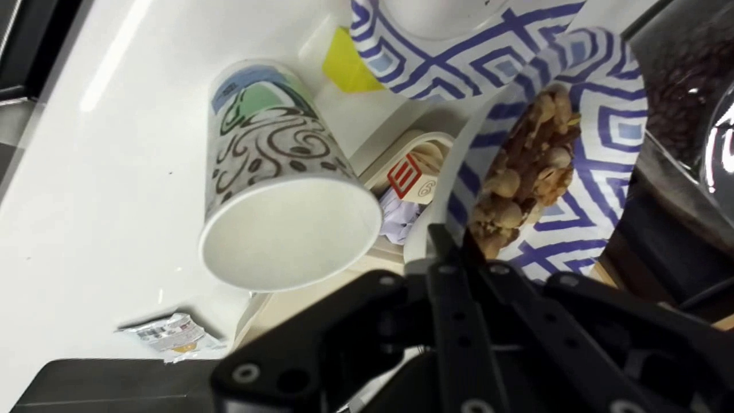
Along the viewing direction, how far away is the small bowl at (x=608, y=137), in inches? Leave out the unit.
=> 8.1
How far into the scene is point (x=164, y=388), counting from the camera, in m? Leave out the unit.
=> 0.966
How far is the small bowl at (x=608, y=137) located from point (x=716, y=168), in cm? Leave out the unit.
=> 9.6
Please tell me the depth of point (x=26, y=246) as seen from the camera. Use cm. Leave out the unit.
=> 30.5
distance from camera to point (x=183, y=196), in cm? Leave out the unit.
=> 31.4
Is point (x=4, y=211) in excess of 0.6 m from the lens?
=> No
